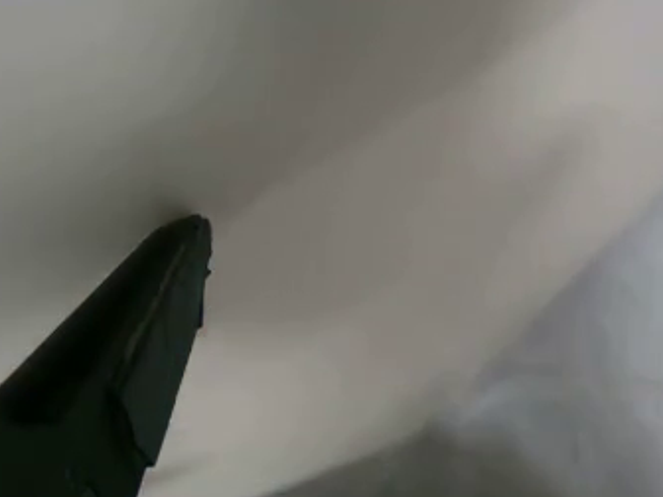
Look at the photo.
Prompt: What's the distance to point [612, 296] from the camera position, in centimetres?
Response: Approximately 65.3 centimetres

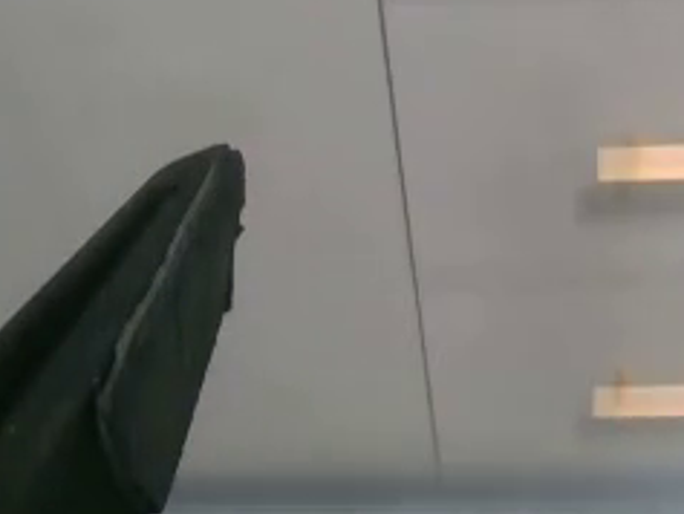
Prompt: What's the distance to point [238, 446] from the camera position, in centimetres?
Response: Approximately 86.3 centimetres

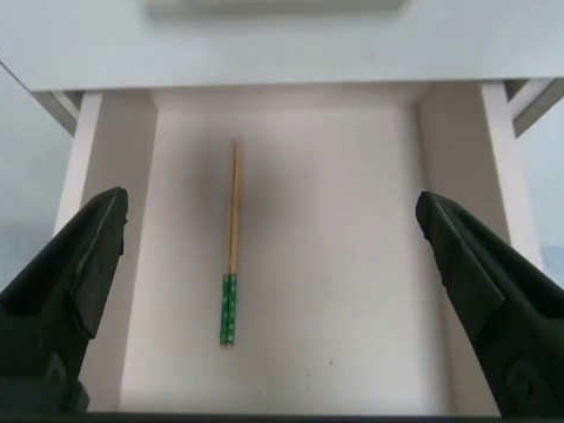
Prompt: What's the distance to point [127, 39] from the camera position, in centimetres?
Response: Approximately 22.4 centimetres

